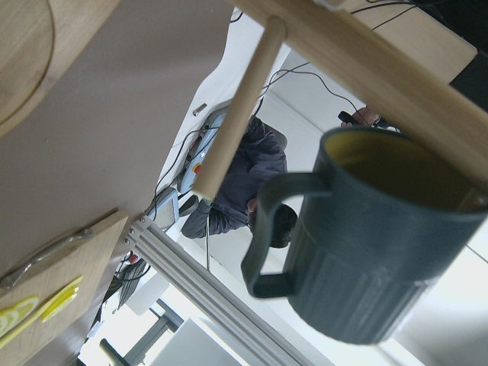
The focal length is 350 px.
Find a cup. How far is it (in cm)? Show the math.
Pixel: (373, 252)
Endpoints: (278, 176), (427, 287)
Size in the image = √((427 - 278)² + (287 - 176)²) = 186 px
Real size ≈ 8.6 cm
Depth = focal length × real size / size in the image = 350 × 8.6 / 186 = 16.2 cm
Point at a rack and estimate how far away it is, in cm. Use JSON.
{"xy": [235, 114], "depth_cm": 13.7}
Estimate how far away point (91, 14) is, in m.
0.221
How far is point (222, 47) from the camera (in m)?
0.419
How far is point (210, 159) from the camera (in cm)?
13.3
